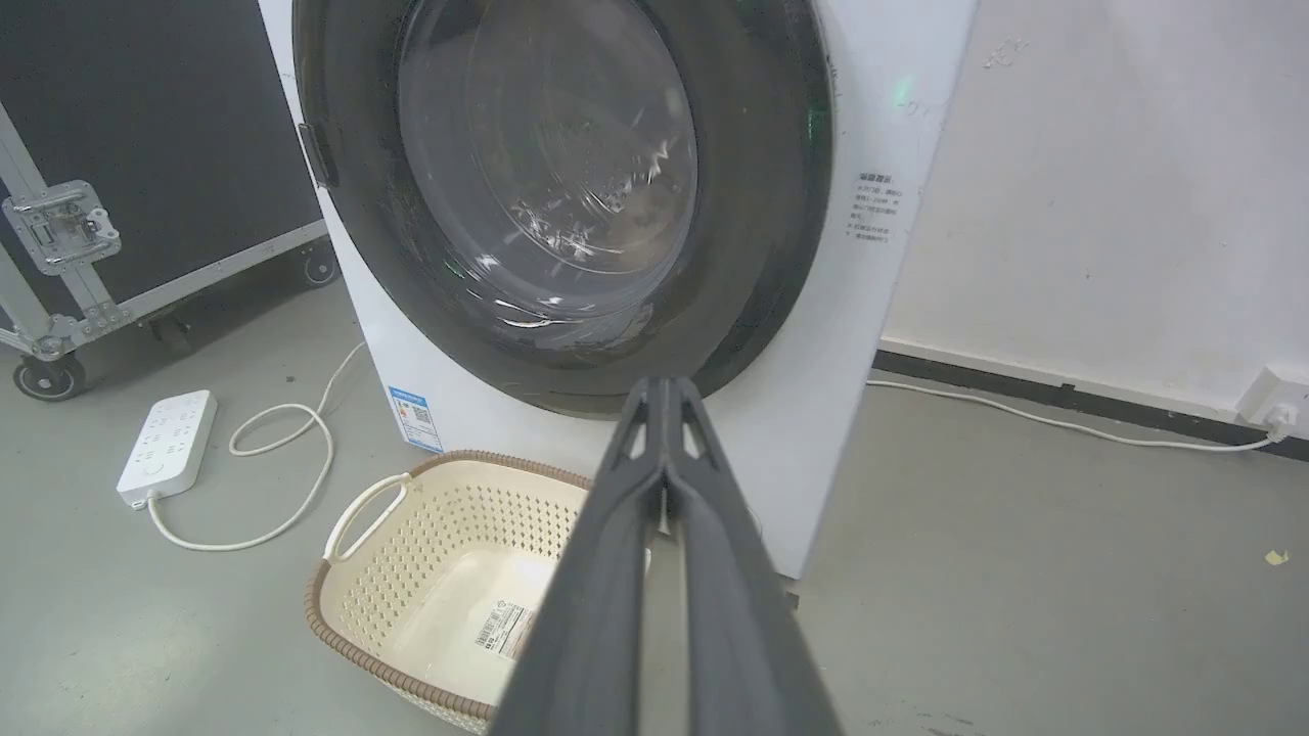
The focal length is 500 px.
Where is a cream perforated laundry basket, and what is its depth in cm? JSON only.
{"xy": [424, 596], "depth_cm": 59.7}
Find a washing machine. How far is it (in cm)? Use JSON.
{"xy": [620, 172], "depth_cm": 43.6}
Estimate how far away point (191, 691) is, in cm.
51.4
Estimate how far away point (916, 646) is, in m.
0.564
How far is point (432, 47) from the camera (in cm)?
43.2
